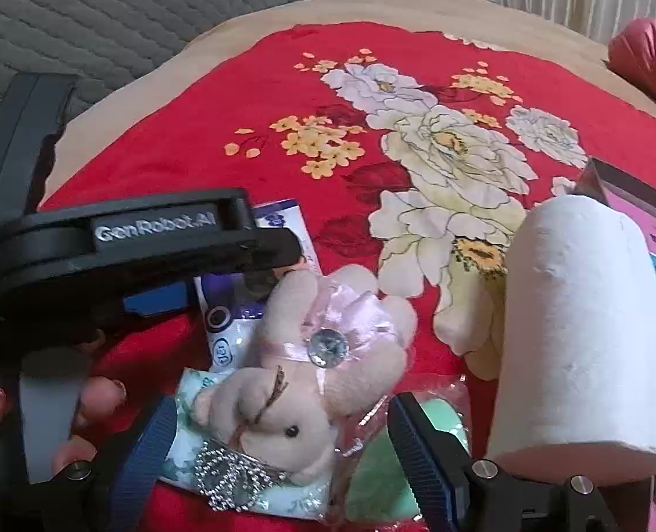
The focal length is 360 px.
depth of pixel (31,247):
6.2 cm
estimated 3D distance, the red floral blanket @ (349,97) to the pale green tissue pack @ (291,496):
38.5 cm
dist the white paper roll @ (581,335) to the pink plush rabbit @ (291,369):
11.2 cm
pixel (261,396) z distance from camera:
11.4 cm
